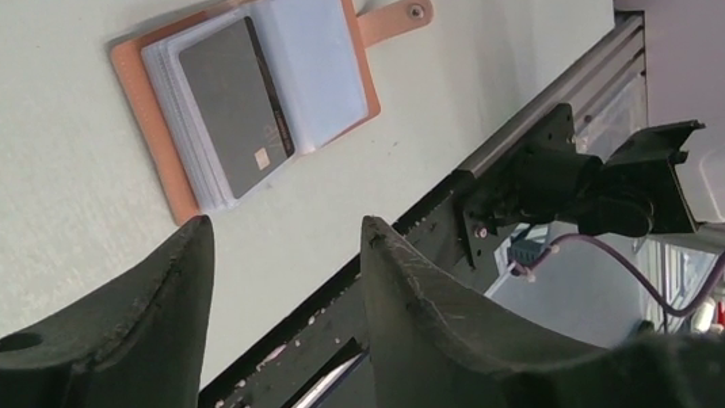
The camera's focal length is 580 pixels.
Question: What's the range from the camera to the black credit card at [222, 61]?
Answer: 0.300 m

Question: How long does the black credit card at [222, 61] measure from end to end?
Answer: 0.084 m

